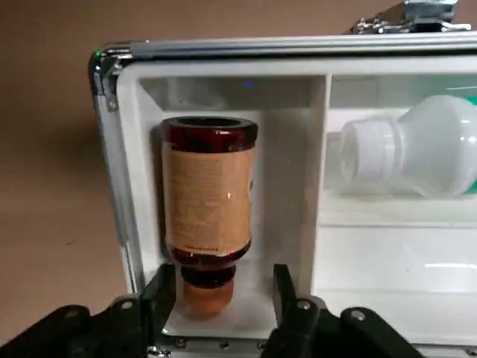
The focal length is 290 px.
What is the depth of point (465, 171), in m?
0.113
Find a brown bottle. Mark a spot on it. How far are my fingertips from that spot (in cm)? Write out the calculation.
Where the fingertips would meet: at (224, 277), depth ~ 15.6 cm
Brown bottle: at (207, 151), depth ~ 11.7 cm
Forward = object depth - fingertip depth = 11.7 - 15.6 = -3.9 cm
Right of the fingertips ~ -0.5 cm
Down from the fingertips ~ -6.4 cm
Distance = sqrt(forward**2 + right**2 + down**2) = sqrt((-3.9)**2 + (-0.5)**2 + (-6.4)**2) = 7.5 cm
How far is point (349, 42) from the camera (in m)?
0.105
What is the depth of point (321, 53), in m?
0.108
